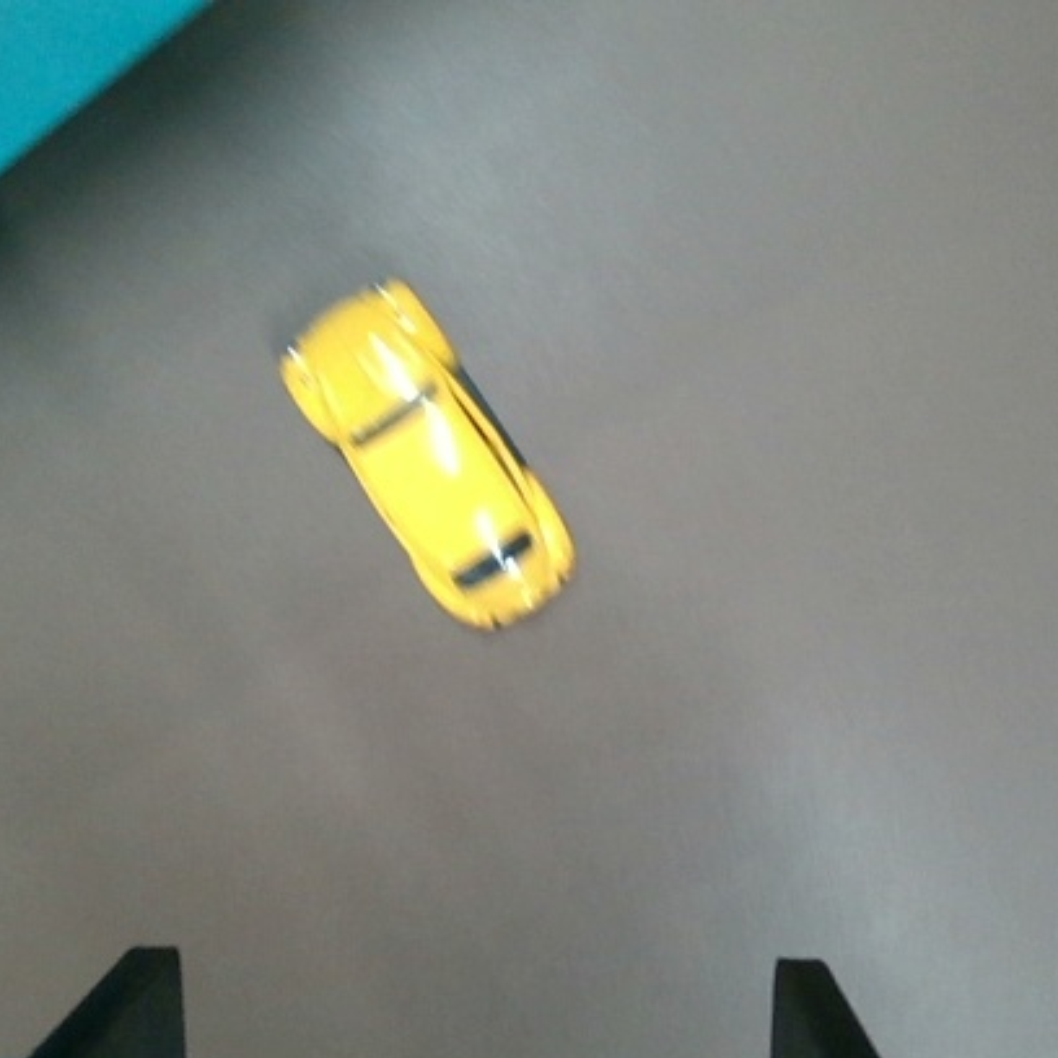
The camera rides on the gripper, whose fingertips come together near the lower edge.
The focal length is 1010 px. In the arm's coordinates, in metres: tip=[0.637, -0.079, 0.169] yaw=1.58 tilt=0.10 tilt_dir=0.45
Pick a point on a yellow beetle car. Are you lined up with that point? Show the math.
Yellow beetle car: pixel (369, 374)
Where the gripper would land: (490, 731)
Error right in the picture ≈ -0.030 m
Error up in the picture ≈ 0.112 m
Picture right, in the arm's axes = (cos(yaw), sin(yaw)) = (cos(1.58), sin(1.58)) = (-0.009, 1.000)
Picture up, in the arm's axes = (-sin(yaw), cos(yaw)) = (-1.000, -0.009)
Move = error right × picture right + error up × picture up = -0.030 × (-0.009, 1.000) + 0.112 × (-1.000, -0.009) = (-0.112, -0.031) m
New position = tip + move = (0.637, -0.079) + (-0.112, -0.031) = (0.525, -0.110) m
Length of the move = √((-0.112)² + (-0.031)²) = 0.116 m
Lined up (within 0.02 m)? 0.116 ≥ 0.02, so no
